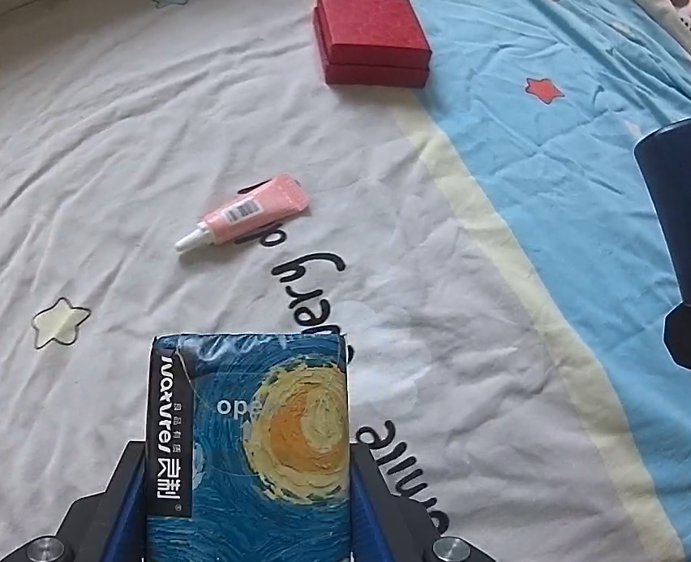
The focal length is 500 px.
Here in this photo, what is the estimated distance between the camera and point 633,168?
33.1 cm

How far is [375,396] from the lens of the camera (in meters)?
0.23

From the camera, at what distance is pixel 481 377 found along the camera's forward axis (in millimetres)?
247

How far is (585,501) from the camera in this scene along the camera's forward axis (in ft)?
0.75

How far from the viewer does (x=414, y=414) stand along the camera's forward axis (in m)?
0.23

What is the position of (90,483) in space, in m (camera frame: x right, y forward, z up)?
(-0.116, 0.196, -0.094)

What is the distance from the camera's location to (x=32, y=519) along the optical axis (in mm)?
184

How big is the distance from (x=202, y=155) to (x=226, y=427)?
0.22 meters

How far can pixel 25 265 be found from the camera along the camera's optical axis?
236 millimetres

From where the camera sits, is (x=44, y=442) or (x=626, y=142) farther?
(x=626, y=142)

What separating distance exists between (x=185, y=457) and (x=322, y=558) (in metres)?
0.04

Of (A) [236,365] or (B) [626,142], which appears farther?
(B) [626,142]

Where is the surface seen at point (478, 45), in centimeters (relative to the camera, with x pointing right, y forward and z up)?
(11.4, 36.3, 18.8)

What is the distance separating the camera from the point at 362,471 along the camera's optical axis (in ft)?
0.34

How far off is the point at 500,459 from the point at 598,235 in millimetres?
162

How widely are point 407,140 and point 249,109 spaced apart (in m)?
0.10

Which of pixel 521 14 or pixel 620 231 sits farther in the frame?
pixel 521 14
